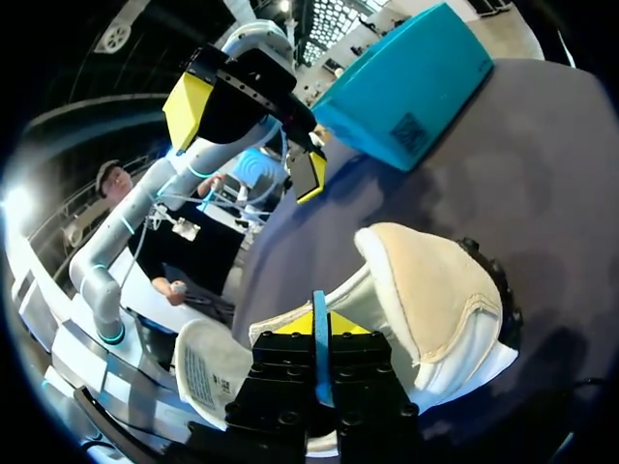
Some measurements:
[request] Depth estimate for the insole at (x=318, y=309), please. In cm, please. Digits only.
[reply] 11.0
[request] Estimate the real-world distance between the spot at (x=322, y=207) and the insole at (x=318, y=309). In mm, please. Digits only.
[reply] 351
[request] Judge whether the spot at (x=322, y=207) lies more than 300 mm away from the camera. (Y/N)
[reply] Y
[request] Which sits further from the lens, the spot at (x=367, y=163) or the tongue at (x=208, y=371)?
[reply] spot at (x=367, y=163)
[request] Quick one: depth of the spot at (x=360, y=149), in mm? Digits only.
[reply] 386
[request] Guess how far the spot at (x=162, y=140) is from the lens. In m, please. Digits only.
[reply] 4.397
